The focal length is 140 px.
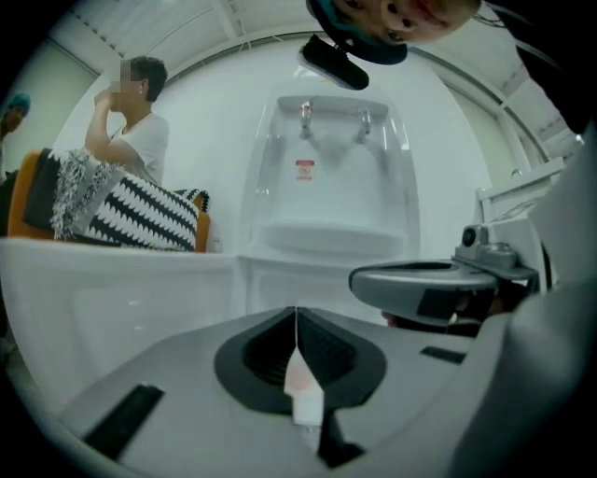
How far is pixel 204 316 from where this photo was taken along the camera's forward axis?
189 millimetres

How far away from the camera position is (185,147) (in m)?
0.671

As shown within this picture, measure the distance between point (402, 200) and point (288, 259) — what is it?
23.4 cm

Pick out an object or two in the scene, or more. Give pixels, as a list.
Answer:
- white water dispenser (326,178)

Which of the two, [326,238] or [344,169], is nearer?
[326,238]

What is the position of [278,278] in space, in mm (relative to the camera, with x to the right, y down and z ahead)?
(-40, 78, 270)

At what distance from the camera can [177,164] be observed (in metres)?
0.658

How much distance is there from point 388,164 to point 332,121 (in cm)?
15.7

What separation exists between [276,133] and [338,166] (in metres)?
0.154

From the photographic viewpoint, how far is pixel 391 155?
0.235 metres

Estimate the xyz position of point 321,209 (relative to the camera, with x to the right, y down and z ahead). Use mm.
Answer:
(41, -54, 251)

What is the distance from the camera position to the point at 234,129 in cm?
63.1

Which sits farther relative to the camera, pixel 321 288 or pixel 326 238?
pixel 321 288

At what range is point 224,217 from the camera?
588mm

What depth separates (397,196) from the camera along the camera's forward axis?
0.744 feet

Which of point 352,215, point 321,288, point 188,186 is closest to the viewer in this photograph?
point 352,215

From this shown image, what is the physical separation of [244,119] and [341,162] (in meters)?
0.769

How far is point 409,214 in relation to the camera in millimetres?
216
